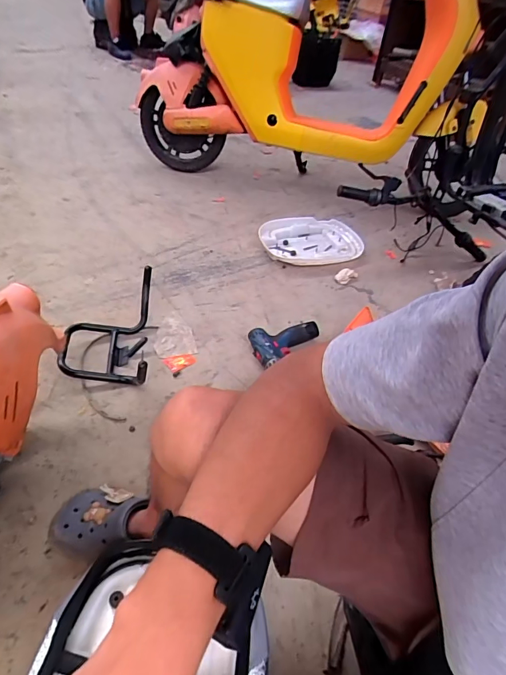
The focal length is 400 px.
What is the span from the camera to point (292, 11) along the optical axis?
1385mm

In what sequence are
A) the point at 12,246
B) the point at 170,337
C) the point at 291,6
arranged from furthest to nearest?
1. the point at 291,6
2. the point at 12,246
3. the point at 170,337

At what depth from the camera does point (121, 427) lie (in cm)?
83.8

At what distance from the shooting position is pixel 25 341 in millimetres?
580

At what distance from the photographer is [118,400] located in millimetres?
881

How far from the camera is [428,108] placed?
1425 millimetres

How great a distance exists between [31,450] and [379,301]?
3.249 feet

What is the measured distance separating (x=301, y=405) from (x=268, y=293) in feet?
2.972

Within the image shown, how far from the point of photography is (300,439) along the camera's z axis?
0.299 metres

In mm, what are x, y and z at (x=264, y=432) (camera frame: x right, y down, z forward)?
(9, 69, 293)

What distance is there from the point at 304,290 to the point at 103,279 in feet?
1.949

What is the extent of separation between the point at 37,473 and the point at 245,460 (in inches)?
25.31

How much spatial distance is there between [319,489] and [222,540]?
0.431 ft

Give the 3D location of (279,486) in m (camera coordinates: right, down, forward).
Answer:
(0.019, 0.106, 0.288)

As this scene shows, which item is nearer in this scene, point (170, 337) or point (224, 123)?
point (170, 337)

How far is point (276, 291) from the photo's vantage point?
1201 millimetres

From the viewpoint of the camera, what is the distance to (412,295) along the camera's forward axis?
1.279 m

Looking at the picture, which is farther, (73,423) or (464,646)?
(73,423)

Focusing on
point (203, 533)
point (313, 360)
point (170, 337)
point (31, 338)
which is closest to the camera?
point (203, 533)

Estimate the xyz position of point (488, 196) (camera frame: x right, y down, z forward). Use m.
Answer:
(0.647, -0.386, 1.111)

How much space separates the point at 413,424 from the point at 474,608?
0.414 feet

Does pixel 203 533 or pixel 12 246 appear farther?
pixel 12 246

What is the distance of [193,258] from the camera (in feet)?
4.226
